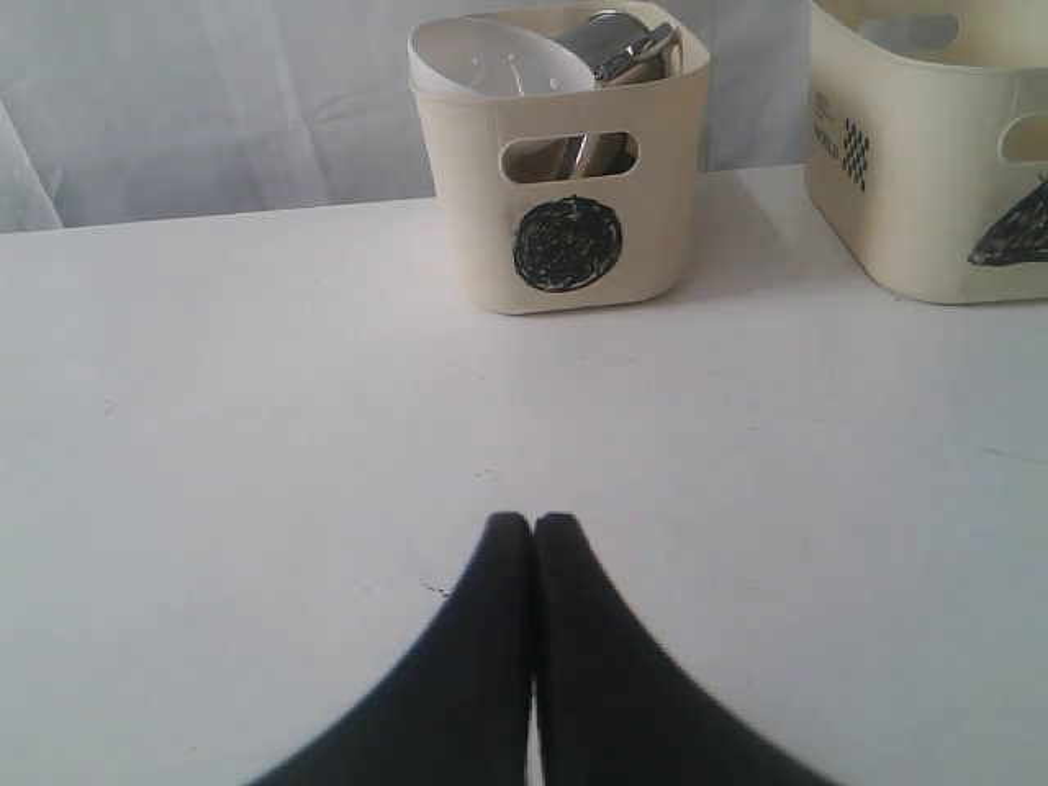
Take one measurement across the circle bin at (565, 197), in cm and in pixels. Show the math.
Real size ≈ 15.7 cm
Edge pixels: (433, 170), (698, 142)
Size in the image = √((698 − 433)² + (170 − 142)²) = 266 px
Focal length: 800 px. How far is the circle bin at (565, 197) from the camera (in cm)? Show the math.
Distance = focal length × real size / size in the image = 800 × 15.7 / 266 = 47.2 cm
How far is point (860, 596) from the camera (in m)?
0.317
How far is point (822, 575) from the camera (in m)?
0.328
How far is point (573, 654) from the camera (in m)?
0.079
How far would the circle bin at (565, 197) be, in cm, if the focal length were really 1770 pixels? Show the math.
Distance = focal length × real size / size in the image = 1770 × 15.7 / 266 = 104.5 cm
